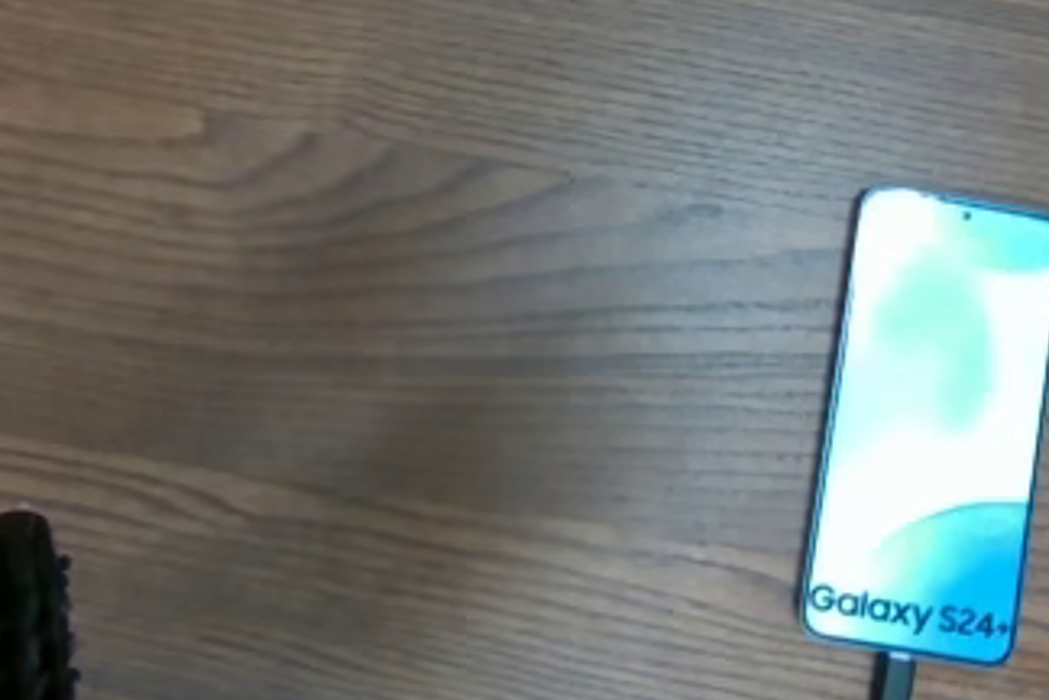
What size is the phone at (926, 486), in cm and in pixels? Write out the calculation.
True size ~ 15.9 cm
Edge pixels: (903, 654), (966, 198)
Size in pixels = sqrt((966 - 903)**2 + (654 - 198)**2) = 460 px
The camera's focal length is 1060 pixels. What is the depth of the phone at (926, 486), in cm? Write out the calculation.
Depth = focal length * true size / size in pixels = 1060 * 15.9 / 460 = 36.6 cm
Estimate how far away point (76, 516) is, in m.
0.360
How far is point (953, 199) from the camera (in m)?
0.373
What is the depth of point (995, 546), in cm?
36.3
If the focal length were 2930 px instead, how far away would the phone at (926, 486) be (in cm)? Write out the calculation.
Depth = focal length * true size / size in pixels = 2930 * 15.9 / 460 = 101.3 cm
